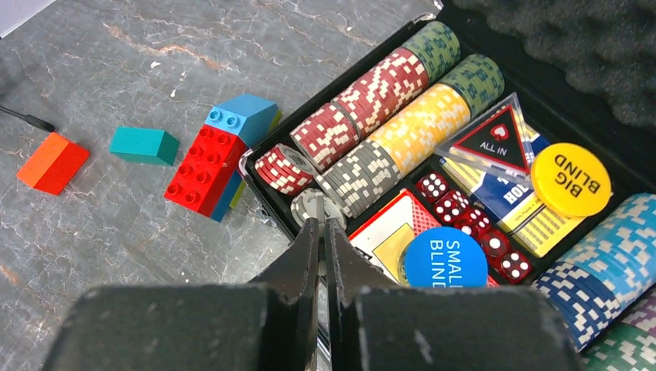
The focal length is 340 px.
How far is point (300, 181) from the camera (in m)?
0.245
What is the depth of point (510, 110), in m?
0.235
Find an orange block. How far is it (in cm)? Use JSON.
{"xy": [46, 173], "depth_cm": 29.8}
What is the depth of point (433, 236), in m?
0.213
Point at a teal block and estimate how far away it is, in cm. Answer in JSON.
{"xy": [144, 146], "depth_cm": 28.9}
